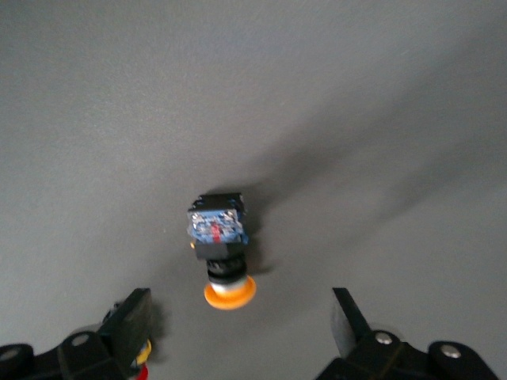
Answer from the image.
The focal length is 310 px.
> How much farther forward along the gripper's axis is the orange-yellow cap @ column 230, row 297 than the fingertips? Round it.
6 cm
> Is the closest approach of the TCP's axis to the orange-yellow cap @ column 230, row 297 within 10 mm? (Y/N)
N
